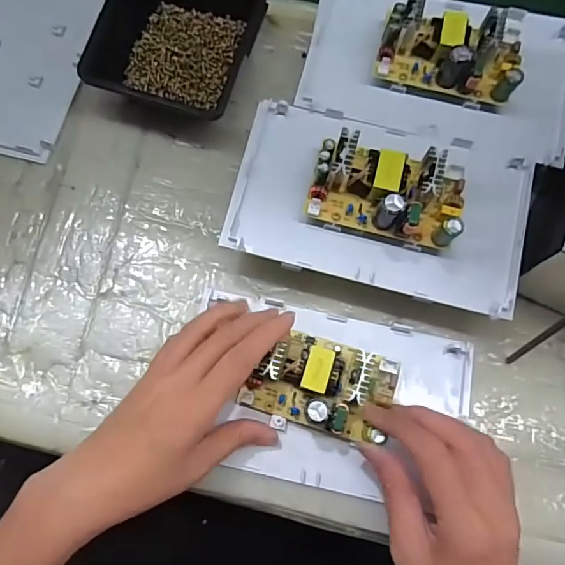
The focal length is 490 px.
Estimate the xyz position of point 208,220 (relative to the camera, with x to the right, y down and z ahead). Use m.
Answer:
(-0.061, -0.049, 0.386)

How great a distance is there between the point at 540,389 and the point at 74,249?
359 mm

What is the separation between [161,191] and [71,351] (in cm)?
14.5

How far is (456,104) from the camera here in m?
0.38

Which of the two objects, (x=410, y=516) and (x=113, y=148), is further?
(x=113, y=148)

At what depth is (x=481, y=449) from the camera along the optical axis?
29.7cm

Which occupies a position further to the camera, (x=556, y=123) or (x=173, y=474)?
(x=556, y=123)

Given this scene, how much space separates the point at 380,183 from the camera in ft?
1.06

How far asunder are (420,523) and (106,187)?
32.7 cm

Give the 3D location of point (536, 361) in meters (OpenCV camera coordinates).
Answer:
(0.180, 0.057, 0.370)

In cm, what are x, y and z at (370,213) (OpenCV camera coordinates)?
(5.7, -4.6, 33.7)

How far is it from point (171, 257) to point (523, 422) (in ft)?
0.92

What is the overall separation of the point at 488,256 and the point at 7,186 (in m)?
0.37

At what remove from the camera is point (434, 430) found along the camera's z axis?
30.3 centimetres

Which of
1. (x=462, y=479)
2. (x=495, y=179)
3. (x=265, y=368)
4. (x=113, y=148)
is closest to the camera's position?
(x=462, y=479)

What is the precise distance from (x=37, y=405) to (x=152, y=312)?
0.10m

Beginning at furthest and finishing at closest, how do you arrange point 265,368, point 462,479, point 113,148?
point 113,148 → point 265,368 → point 462,479

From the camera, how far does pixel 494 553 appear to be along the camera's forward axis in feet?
0.86

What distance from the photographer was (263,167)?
0.35 meters

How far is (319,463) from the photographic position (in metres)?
0.33

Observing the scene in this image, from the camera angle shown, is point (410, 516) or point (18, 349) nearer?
point (410, 516)

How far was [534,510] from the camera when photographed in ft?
1.12

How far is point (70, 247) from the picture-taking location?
1.212 feet
